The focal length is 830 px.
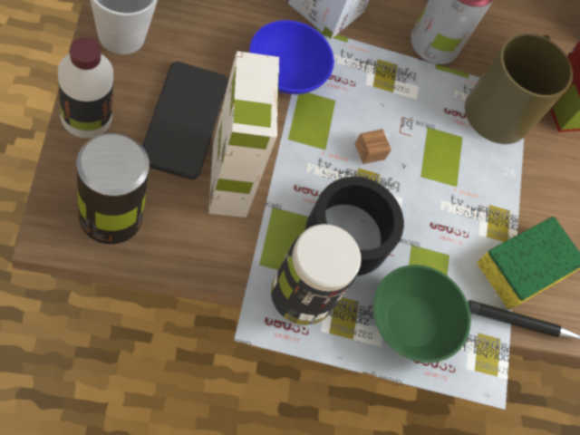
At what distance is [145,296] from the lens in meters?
1.687

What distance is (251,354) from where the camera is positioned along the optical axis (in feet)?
5.517

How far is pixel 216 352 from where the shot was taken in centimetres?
166.9

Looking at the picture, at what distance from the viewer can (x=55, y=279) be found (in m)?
1.663

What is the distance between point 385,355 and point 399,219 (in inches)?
5.71

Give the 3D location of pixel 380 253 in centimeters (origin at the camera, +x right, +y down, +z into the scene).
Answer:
(9.4, 3.7, 87.0)

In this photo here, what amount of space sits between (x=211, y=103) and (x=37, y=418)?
0.864 meters

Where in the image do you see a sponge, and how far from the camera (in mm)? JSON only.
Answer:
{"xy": [530, 262], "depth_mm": 917}

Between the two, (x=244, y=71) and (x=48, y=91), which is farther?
(x=48, y=91)

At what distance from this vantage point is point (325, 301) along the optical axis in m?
0.799

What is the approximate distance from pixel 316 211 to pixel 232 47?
0.256 meters

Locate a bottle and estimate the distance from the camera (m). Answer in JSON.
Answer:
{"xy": [85, 89], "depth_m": 0.831}

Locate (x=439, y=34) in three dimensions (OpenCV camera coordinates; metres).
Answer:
(0.182, -0.221, 1.005)

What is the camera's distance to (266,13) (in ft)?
3.401

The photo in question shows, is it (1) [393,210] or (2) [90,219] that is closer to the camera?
(2) [90,219]

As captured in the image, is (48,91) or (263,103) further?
(48,91)

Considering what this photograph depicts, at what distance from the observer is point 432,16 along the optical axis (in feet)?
3.270

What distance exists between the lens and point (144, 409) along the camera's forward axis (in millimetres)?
1591

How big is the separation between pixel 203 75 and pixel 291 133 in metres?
0.123
